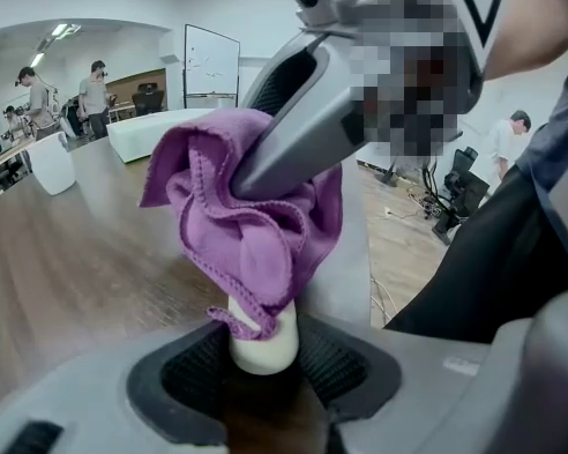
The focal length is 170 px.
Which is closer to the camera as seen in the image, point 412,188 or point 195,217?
point 195,217

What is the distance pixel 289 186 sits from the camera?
109 mm

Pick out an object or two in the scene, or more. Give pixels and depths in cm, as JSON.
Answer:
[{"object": "fan", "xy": [266, 343], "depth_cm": 6.3}]

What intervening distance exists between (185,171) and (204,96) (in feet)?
9.371

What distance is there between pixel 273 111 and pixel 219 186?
0.255 feet

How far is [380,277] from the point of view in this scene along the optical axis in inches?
45.40

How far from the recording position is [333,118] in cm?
7.7

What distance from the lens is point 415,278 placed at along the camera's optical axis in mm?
1216

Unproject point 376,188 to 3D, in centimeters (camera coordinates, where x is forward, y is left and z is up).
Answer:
(233.8, -131.2, 53.5)

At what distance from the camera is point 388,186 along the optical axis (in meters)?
2.537

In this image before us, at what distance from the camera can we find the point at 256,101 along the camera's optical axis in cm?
11.7

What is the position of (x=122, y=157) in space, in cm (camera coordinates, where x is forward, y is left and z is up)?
(23.3, 29.5, 13.5)

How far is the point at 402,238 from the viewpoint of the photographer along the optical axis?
61.95 inches

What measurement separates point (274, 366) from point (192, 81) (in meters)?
2.747

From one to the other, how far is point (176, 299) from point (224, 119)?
0.413ft

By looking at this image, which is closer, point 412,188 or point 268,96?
point 268,96

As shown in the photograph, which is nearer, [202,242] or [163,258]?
[202,242]

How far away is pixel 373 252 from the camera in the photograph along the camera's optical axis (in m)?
1.333
